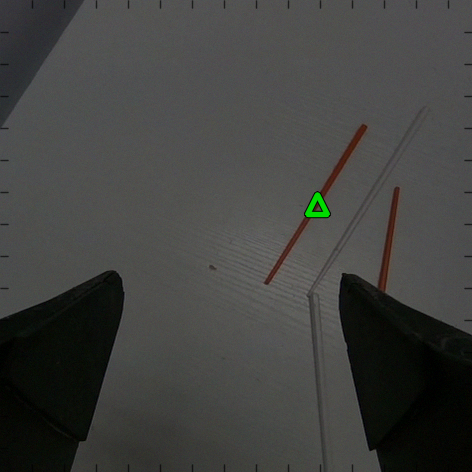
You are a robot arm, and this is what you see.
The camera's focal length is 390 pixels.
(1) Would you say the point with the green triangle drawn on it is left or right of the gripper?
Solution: right
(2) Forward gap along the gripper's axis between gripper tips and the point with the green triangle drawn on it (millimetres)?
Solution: 177
